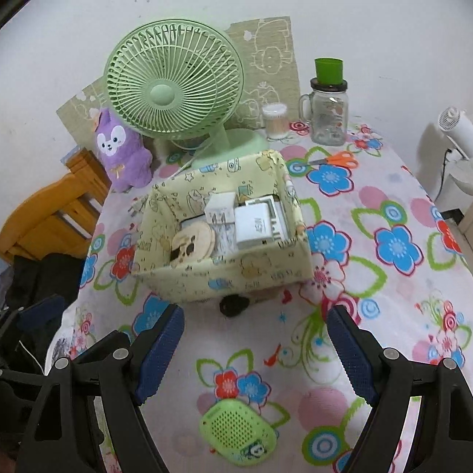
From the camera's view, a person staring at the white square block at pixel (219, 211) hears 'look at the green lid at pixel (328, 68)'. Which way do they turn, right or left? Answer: right
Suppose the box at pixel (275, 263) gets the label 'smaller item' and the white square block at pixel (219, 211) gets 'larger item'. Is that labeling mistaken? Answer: yes
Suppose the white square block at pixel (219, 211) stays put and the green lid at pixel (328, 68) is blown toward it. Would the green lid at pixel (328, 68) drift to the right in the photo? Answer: no
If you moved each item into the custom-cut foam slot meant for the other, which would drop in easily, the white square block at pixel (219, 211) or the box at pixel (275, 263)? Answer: the white square block
